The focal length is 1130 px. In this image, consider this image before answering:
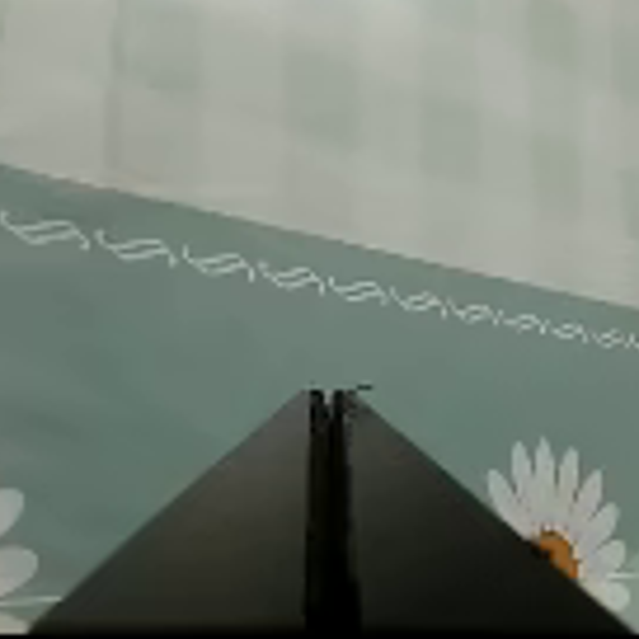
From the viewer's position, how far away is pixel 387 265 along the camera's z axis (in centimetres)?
46.7

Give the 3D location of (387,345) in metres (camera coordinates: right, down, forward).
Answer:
(0.028, 0.010, 0.460)

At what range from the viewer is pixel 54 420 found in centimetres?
35.8

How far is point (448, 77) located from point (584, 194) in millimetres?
107

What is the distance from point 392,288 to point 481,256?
62 millimetres

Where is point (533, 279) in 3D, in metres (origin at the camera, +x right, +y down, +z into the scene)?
(0.101, -0.019, 0.531)

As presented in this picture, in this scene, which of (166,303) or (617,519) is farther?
(617,519)

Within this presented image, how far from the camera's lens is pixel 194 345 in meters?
0.397

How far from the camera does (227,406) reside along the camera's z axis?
40.3cm

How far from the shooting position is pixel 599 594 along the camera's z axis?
53.3 cm

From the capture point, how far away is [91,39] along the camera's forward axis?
1.262 feet

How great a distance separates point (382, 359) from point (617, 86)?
0.804 ft

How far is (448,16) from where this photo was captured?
0.514 m

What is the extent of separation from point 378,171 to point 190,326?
120mm

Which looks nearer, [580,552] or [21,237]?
[21,237]

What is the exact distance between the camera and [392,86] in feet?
1.584

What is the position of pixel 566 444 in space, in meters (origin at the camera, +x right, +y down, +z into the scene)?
(0.115, 0.058, 0.529)

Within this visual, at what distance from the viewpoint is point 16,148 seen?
36.1 cm

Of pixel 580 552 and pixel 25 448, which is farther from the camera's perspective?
pixel 580 552

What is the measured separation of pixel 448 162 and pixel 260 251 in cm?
12.0

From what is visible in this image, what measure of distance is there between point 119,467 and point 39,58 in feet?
0.449
